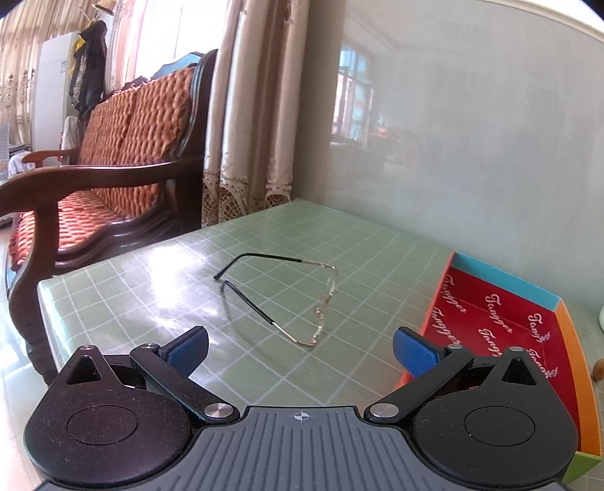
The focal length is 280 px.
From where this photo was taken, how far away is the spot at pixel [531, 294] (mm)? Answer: 260 millimeters
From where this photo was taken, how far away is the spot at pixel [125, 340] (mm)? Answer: 199 millimeters
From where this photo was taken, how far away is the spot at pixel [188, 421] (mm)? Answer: 55 millimeters
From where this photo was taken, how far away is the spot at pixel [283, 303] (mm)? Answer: 281 millimeters
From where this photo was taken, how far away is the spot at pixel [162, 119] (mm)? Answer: 696 millimeters
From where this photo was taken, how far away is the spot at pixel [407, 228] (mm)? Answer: 556 millimeters
